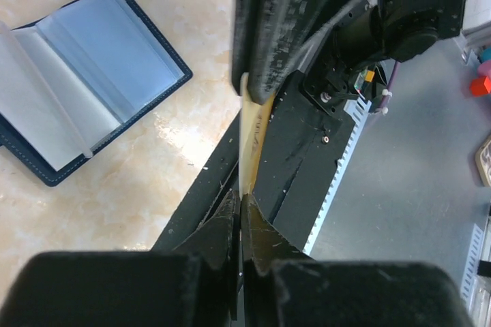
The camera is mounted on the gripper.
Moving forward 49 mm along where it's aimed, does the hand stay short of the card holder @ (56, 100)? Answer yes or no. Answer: Yes.
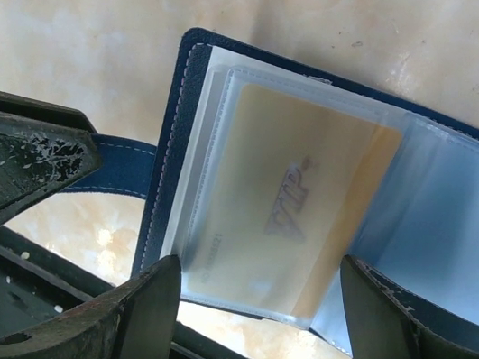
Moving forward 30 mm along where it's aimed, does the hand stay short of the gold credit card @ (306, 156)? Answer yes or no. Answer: No.
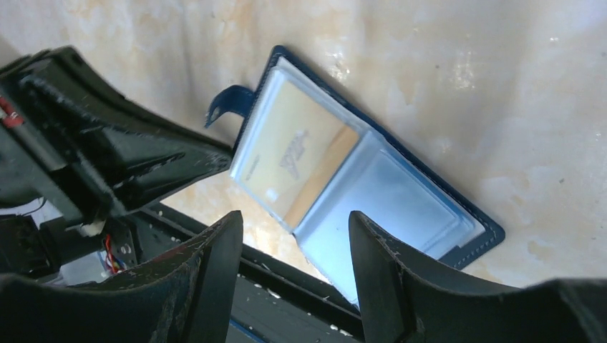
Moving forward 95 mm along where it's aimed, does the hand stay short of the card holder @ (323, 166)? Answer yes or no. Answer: No.
